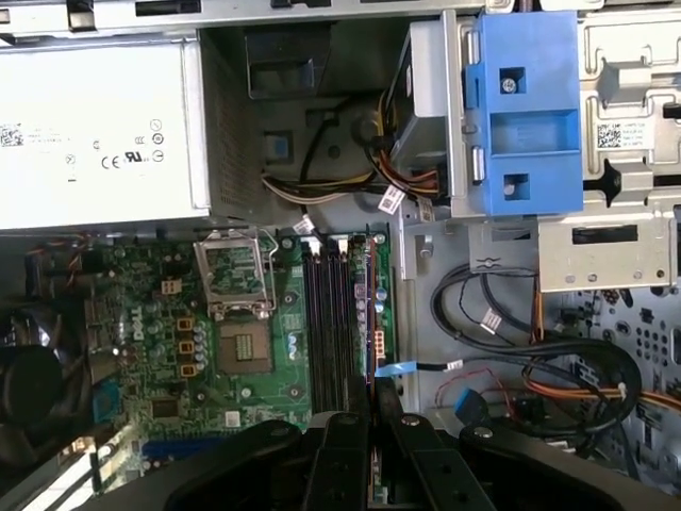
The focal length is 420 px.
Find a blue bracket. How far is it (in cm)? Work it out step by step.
Position in the image: (524, 82)
Opposite edges: (469, 115), (579, 112)
Apparent size = √((579 - 469)² + (115 - 112)²) = 110 px
True size ≈ 4.4 cm
Distance from the camera = focal length × true size / apparent size = 420 × 4.4 / 110 = 16.8 cm
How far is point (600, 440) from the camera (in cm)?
26.3
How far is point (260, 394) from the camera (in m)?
0.335
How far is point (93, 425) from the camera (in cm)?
28.3
